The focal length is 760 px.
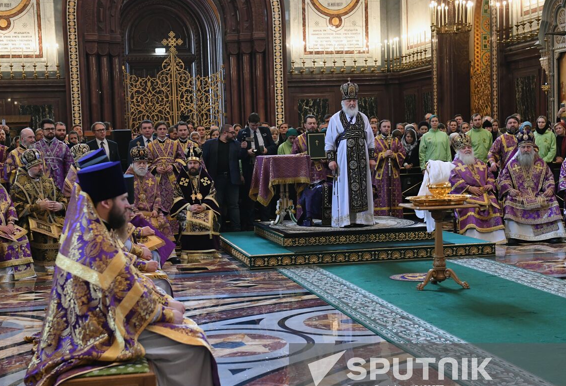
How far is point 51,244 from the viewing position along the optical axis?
9.28 metres

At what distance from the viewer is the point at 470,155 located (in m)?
10.5

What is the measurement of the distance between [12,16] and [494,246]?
13.1m

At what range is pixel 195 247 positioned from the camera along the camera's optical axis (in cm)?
1001

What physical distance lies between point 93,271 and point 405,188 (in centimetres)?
1038

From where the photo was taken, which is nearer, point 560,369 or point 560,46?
point 560,369

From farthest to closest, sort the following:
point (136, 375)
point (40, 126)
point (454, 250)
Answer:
point (40, 126) > point (454, 250) > point (136, 375)

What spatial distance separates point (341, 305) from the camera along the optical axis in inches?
261

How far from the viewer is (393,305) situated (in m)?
6.54

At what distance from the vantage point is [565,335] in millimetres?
5447

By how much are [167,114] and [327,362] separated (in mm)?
14166

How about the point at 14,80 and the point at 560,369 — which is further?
the point at 14,80

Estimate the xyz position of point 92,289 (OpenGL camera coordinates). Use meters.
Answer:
(-0.88, -0.44, -3.49)

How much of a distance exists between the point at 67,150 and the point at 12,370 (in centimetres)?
514

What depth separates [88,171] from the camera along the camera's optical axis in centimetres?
355

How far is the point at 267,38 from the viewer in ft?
61.8

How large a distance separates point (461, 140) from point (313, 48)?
30.9 ft

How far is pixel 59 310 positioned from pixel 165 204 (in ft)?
20.9

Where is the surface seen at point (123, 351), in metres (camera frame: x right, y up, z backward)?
(-0.74, -0.73, -3.50)

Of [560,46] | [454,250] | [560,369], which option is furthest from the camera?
[560,46]

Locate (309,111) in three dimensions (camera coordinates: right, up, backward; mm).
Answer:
(666, 2028, -19190)

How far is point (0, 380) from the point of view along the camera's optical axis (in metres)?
4.77
